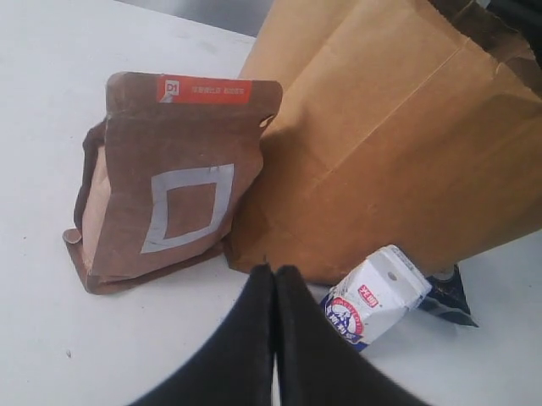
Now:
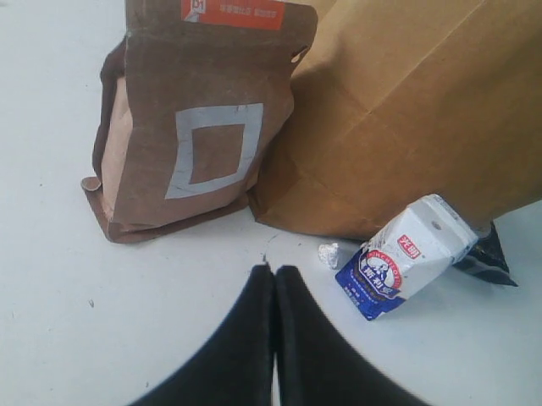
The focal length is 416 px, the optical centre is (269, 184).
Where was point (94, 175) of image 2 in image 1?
[75, 228]
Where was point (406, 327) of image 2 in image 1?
hidden
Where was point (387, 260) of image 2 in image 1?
[349, 308]
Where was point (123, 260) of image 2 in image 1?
[99, 310]
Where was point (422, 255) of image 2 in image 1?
[379, 305]
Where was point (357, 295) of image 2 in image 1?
hidden
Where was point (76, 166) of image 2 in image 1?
[57, 217]
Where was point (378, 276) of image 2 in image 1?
[341, 322]
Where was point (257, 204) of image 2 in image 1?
[231, 250]
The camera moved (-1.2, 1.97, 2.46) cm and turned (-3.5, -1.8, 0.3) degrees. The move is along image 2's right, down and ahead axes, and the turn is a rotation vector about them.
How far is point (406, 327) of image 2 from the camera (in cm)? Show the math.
Match in image 1: hidden, so can't triangulate
Depth ≈ 33.4 cm
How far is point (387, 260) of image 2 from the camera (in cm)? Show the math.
Match in image 1: (349, 308)
Lens distortion: small
Corrected for the turn = (349, 308) rotated by (3.5, 1.8, -0.3) degrees = (362, 281)
Shift in x = 362 − 387 = -25 px
Pixels from centre = 362 − 269 = 93 px
Depth = (focal length × move right − pixels from centre × move ahead) ÷ shift = (416 × (-1.2) − 93 × 2.46) ÷ (-25) = (-499.2 − 228.78) ÷ (-25) = -727.98 ÷ (-25) = 29.1 cm
